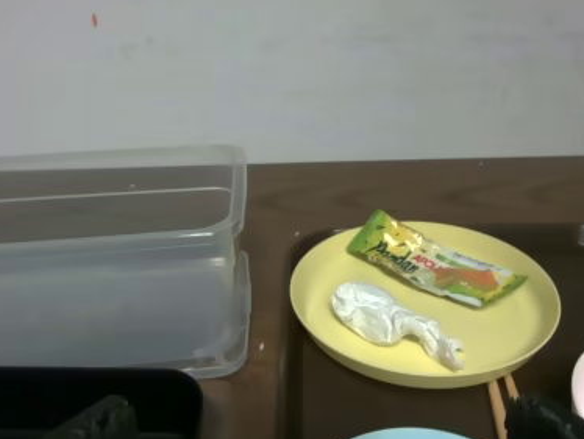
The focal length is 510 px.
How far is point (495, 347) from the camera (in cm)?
33.1
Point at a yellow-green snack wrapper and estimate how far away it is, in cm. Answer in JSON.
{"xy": [445, 272], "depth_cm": 38.9}
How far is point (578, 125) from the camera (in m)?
0.602
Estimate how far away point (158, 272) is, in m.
0.295
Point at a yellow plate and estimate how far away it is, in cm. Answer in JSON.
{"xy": [505, 331], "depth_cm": 34.5}
